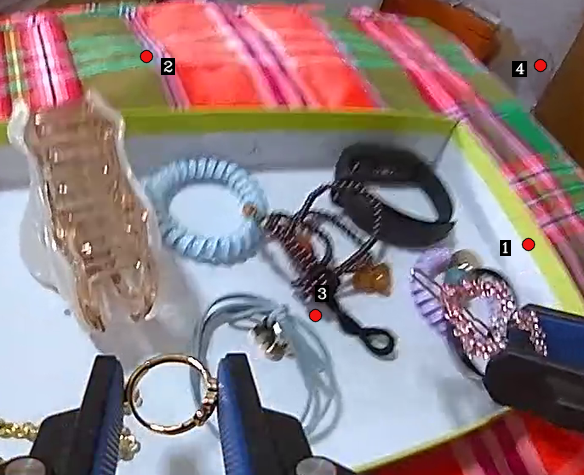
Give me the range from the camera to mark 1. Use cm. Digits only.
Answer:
24.4
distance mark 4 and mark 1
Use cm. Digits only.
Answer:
132.4
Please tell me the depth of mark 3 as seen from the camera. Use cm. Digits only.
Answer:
20.5
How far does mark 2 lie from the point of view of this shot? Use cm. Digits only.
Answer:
26.8
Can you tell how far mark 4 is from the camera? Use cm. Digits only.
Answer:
131.9
